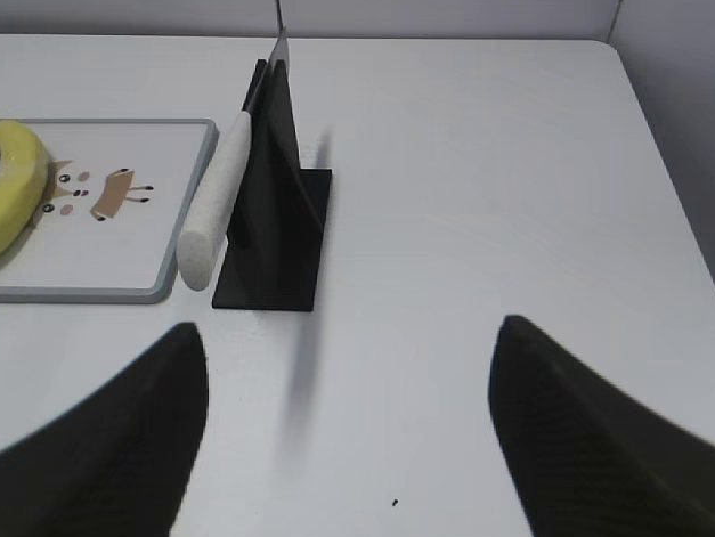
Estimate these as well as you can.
Query: The black knife stand at <281, 213> is how far from the point at <217, 62>?
Result: 0.299 m
Query: Which is closer: the black knife stand at <281, 213>, the point at <373, 172>?
Result: the black knife stand at <281, 213>
Query: Going by depth from the camera, is the point at <198, 494> the nearer one relative to the point at <217, 62>?
Result: yep
Query: Quick one: depth of the point at <480, 206>?
Result: 0.489 m
Query: What is the distance between the camera and the point at <384, 461>?
Result: 0.358 m
Query: Report the depth value at the point at <234, 453>.
Result: 0.363 m
Query: Say how far the point at <384, 461> is from the point at <480, 206>.
Result: 0.237 m
